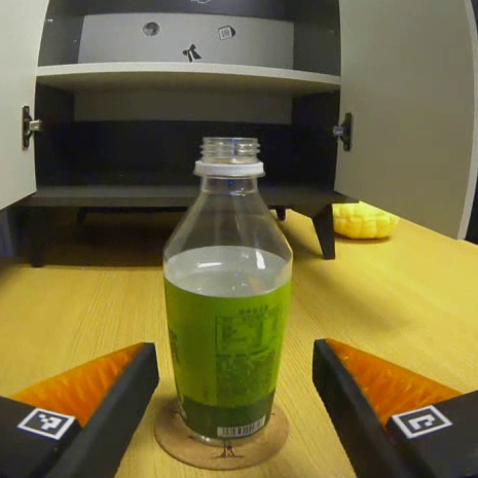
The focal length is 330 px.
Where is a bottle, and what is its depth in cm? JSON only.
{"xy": [228, 248], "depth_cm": 14.3}
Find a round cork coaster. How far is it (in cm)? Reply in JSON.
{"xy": [169, 431], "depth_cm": 17.9}
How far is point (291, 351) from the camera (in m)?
0.296
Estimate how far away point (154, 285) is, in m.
0.431
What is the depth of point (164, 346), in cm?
29.5
